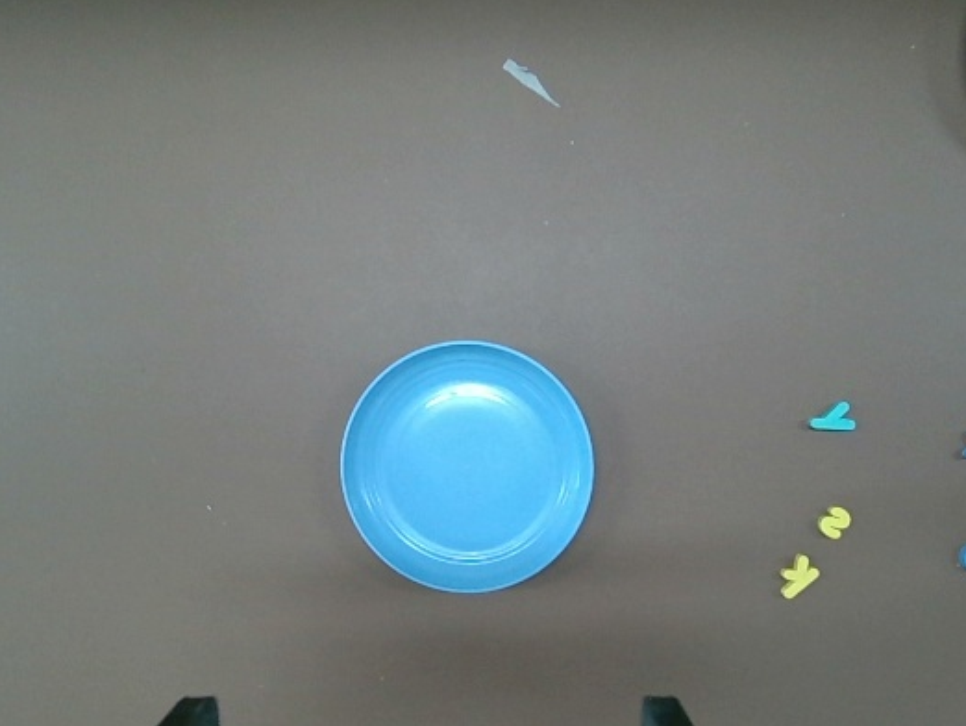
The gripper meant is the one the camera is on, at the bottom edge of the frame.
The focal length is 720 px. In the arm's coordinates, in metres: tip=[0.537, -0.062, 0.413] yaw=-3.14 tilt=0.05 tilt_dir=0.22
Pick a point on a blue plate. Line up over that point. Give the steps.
Blue plate: pixel (465, 452)
Going straight down, the gripper lands at: (492, 467)
Offset right in the image ≈ -0.021 m
Offset up in the image ≈ 0.012 m
Image right, in the arm's axes = (cos(yaw), sin(yaw)) = (cos(-3.14), sin(-3.14)) = (-1.000, -0.002)
Image up, in the arm's axes = (-sin(yaw), cos(yaw)) = (0.002, -1.000)
Move = offset right × image right + offset up × image up = -0.021 × (-1.000, -0.002) + 0.012 × (0.002, -1.000) = (0.021, -0.012) m
Target = tip + move = (0.537, -0.062) + (0.021, -0.012) = (0.558, -0.074) m
Distance to move = √(0.021² + (-0.012)²) = 0.024 m
Already lined up (within 0.02 m)? 0.024 ≥ 0.02, so no
